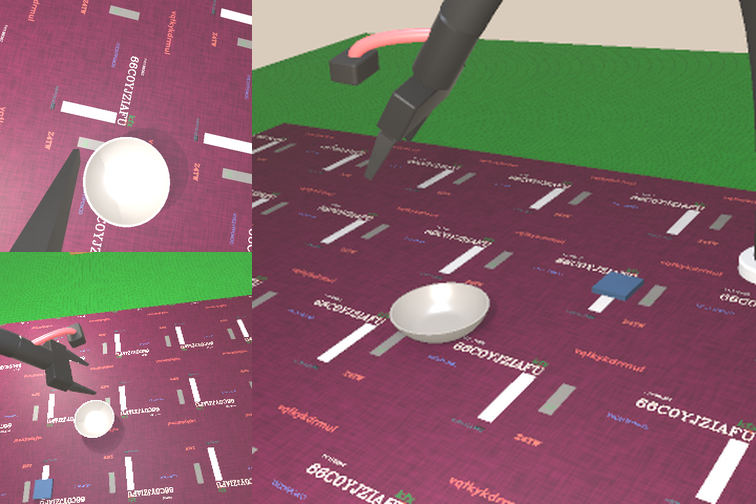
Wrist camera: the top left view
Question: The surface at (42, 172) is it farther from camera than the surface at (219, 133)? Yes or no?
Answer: No

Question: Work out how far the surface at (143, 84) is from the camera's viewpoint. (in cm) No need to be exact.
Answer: 37cm

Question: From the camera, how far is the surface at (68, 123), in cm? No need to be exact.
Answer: 34cm

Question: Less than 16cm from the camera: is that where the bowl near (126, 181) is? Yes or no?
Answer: No

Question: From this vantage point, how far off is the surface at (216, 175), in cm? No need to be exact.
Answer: 37cm

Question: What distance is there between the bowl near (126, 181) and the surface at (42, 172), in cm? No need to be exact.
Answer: 13cm

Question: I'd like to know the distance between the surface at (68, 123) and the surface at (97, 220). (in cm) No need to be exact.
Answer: 16cm

